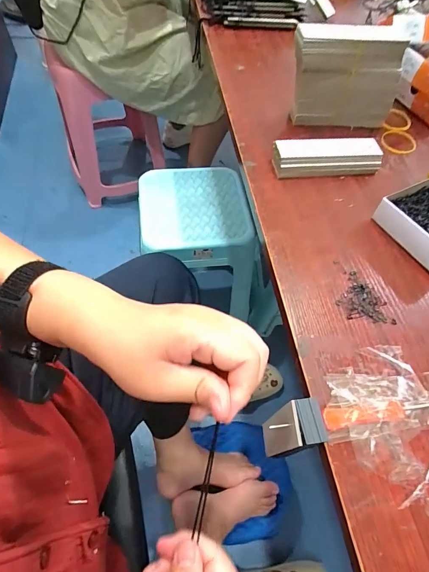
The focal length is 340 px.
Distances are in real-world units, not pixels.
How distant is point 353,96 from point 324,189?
5.61 inches

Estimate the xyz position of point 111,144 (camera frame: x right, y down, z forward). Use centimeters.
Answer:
(-49.7, -67.8, 162.0)

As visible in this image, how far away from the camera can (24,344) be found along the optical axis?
0.253 meters

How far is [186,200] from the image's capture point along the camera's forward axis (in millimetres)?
767

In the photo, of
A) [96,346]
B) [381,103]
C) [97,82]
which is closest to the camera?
[96,346]

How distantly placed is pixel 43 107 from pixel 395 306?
2.243m

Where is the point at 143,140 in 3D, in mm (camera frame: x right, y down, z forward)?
(-333, -678, 1578)

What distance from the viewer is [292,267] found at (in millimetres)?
339

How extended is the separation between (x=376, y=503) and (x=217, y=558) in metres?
0.115

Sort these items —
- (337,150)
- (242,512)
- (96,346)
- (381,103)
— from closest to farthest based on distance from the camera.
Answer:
(96,346) < (337,150) < (381,103) < (242,512)

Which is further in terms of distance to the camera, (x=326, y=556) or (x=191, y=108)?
(x=191, y=108)

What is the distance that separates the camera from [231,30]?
616mm

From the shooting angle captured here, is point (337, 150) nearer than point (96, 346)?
No

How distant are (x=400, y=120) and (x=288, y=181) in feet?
0.762

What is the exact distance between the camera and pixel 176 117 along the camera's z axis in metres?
1.089

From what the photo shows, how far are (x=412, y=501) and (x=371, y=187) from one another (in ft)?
1.103

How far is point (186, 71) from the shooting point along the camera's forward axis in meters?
0.959

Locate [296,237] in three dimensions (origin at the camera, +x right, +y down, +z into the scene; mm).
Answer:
(86, -51, 357)

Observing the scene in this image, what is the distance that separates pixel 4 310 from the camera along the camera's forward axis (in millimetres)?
243

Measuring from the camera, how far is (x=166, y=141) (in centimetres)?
162.0

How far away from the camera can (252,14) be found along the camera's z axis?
2.031 feet

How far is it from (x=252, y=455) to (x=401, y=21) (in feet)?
2.631

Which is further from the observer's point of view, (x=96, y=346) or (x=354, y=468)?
(x=354, y=468)
